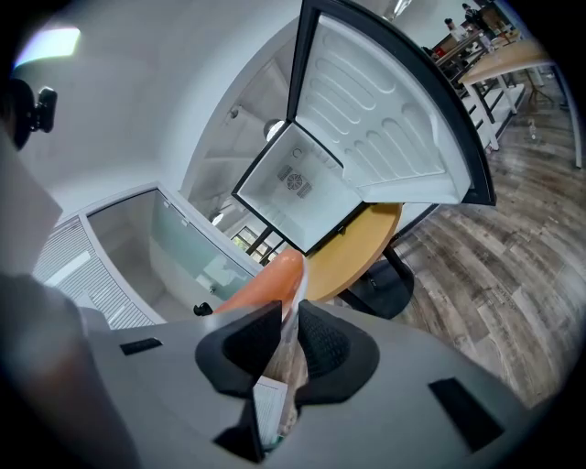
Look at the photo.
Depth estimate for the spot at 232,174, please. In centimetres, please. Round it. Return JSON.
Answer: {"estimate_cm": 394}
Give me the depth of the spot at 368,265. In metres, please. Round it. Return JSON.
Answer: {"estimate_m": 0.38}
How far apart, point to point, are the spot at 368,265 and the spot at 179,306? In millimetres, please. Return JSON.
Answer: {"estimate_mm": 4282}
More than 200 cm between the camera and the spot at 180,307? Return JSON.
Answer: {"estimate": true}
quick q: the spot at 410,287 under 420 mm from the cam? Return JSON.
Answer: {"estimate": false}
